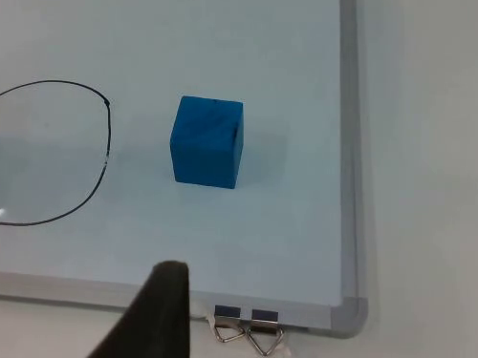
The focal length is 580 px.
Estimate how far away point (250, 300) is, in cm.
40.2
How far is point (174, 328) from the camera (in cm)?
9.1
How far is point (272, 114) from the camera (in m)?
0.514
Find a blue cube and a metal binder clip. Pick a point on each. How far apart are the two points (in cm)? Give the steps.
Blue cube: at (207, 129), depth ≈ 43.5 cm
Metal binder clip: at (227, 315), depth ≈ 39.4 cm
Gap across the image ≈ 12.8 cm
Depth gap = 43.5 - 39.4 = 4.1 cm
Straight-line distance = √(gap across the image² + depth gap²) = √(12.8² + 4.1²) = 13.4 cm
